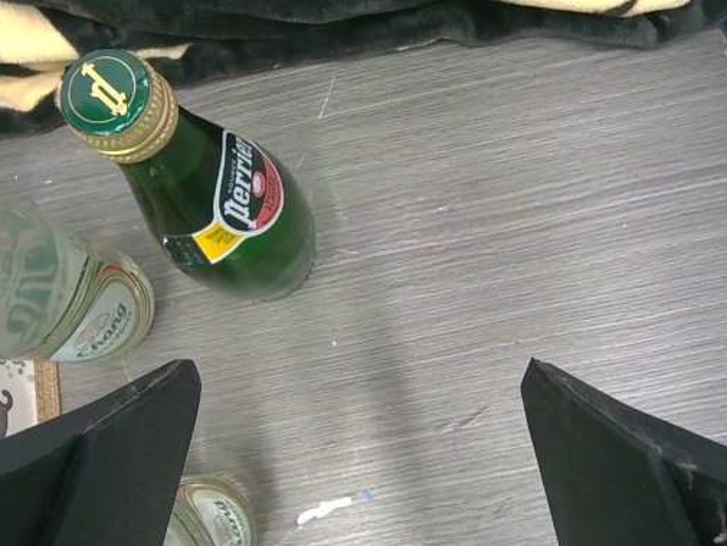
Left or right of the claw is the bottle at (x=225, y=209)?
left

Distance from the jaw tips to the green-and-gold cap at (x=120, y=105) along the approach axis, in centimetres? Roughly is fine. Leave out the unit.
5

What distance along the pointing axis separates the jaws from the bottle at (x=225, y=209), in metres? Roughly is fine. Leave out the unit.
0.07

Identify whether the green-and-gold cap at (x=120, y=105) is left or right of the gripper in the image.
left

